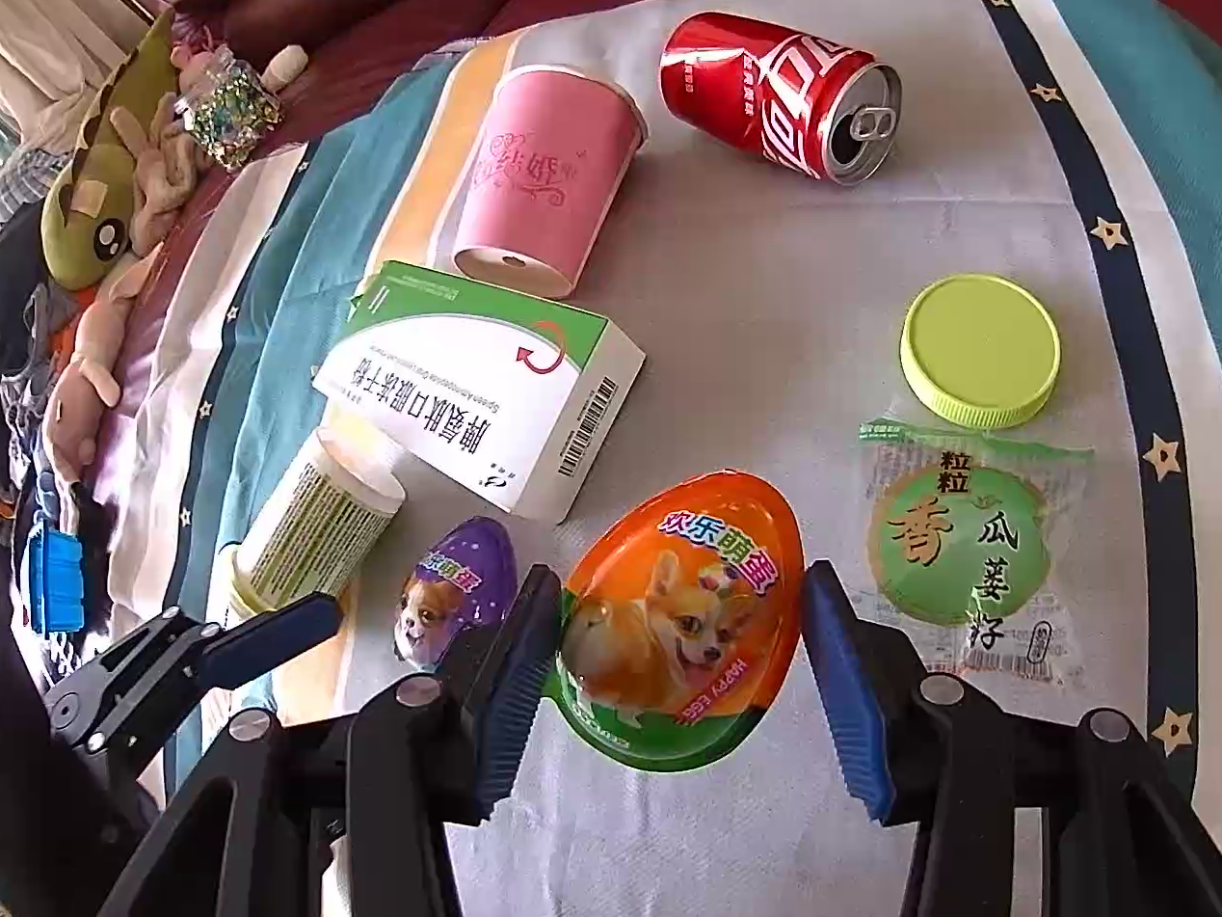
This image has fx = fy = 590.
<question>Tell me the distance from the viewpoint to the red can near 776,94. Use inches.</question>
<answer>7.7</answer>
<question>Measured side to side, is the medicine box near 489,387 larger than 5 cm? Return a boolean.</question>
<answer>true</answer>
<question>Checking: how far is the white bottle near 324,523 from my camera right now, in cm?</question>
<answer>20.0</answer>
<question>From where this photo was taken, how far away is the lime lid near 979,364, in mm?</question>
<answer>172</answer>
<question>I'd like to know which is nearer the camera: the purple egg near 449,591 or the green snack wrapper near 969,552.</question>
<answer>green snack wrapper</answer>
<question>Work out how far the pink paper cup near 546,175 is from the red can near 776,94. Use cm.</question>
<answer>9.3</answer>
